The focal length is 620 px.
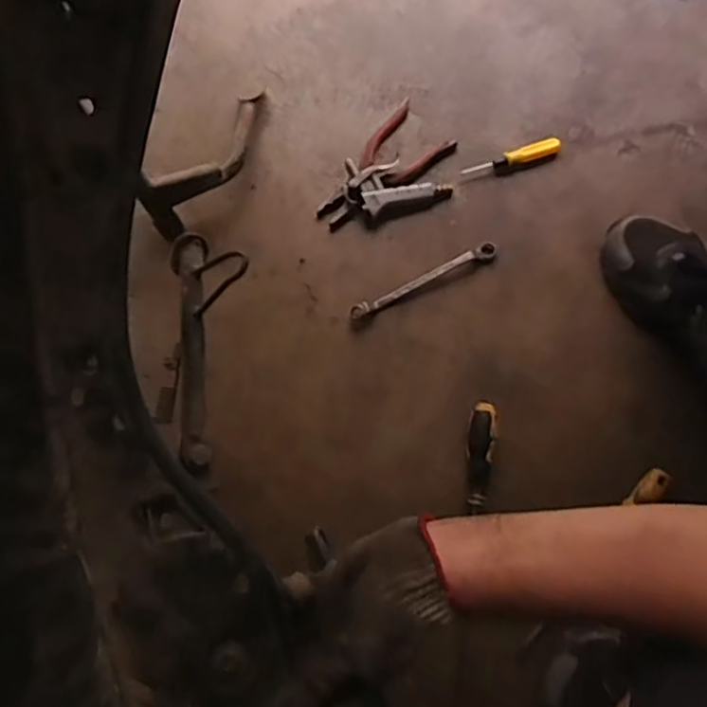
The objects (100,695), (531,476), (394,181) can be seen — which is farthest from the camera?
(394,181)

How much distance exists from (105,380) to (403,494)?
0.417 metres

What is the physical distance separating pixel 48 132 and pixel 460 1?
69.9 centimetres

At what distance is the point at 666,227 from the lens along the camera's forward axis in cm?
71.7

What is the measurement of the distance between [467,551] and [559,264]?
477mm

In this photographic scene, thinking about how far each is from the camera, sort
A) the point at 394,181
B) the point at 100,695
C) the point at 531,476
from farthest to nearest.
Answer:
the point at 394,181 > the point at 531,476 > the point at 100,695

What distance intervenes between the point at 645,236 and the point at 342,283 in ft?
1.168

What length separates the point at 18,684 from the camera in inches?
11.73

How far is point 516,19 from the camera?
839mm

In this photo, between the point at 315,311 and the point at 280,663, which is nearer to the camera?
the point at 280,663

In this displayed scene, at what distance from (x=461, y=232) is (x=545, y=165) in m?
0.142

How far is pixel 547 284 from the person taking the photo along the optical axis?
29.58 inches

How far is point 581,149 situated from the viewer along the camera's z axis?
79.4 cm

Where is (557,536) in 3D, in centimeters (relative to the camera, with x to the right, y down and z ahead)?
(12.7, 11.4, 38.4)

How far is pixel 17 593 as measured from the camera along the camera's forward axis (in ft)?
1.024

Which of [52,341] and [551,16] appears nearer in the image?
[52,341]

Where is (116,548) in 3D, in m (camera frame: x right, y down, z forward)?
(-0.147, 0.120, 0.382)

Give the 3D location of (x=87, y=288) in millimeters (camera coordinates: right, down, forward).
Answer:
(-157, -38, 366)

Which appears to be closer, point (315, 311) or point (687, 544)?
point (687, 544)

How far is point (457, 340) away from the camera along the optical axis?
0.734 m

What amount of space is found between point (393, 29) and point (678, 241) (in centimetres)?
46.8

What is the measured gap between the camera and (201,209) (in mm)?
792

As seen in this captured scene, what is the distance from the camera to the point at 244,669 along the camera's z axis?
0.371 metres
